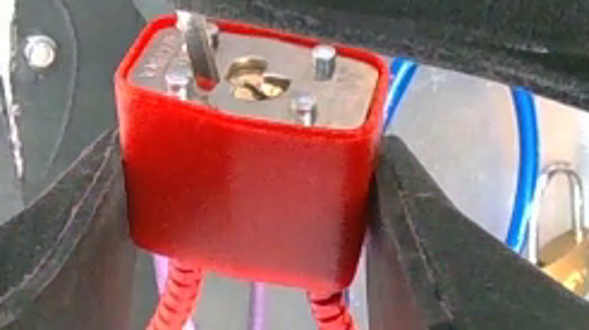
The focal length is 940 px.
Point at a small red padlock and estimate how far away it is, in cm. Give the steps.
Position in the image: (247, 159)
Edge pixels: (120, 126), (369, 177)
Apparent size = √((369 - 120)² + (177 - 126)²) = 254 px
Real size ≈ 3.2 cm
Distance = focal length · real size / apparent size = 940 · 3.2 / 254 = 11.8 cm
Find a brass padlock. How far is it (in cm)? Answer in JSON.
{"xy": [566, 254], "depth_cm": 62.3}
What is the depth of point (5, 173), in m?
0.33
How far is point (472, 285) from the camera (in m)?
0.09
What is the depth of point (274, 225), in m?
0.12
